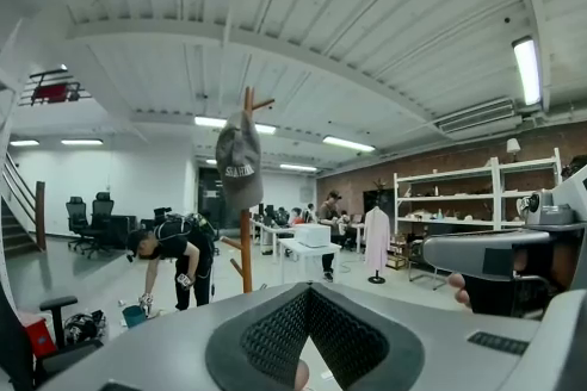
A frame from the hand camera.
The grey cap lies at roughly 0.454 m from the camera.
The grey cap measures 0.118 m across.
